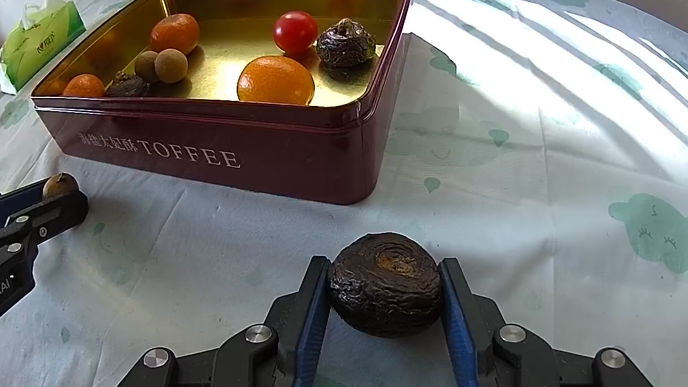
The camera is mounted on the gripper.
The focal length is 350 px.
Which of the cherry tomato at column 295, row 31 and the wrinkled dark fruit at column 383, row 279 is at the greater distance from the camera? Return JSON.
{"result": "cherry tomato"}
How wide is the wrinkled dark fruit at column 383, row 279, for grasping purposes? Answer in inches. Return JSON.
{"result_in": 1.4}
